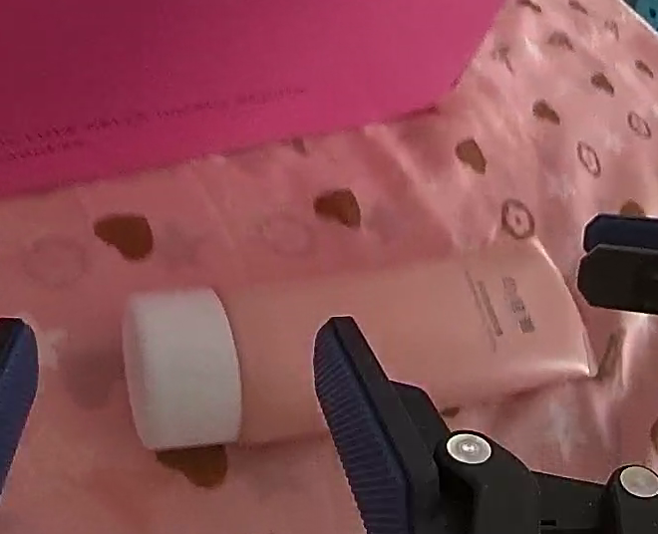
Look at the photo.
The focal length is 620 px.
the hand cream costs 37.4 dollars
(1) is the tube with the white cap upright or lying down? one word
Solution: lying
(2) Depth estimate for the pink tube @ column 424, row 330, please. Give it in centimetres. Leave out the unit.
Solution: 18.2
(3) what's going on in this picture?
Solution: a pale pink tube with a white cap is on a shiny pink cloth with brown hearts, with a bright magenta object behind it and dark gripper fingers in front.
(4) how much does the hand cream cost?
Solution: 37.4 dollars
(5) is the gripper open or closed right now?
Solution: it's open
